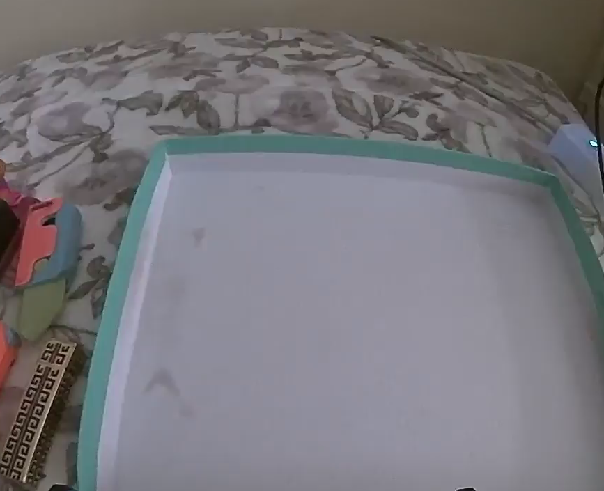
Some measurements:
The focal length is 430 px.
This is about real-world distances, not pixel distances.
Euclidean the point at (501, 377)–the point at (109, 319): 21 centimetres.
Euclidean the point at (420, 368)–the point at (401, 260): 7 centimetres.
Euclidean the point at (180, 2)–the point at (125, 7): 7 centimetres.
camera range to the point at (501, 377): 21 centimetres.
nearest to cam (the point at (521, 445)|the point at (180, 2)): The point at (521, 445).
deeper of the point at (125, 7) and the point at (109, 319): The point at (125, 7).
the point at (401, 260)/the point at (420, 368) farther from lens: The point at (401, 260).
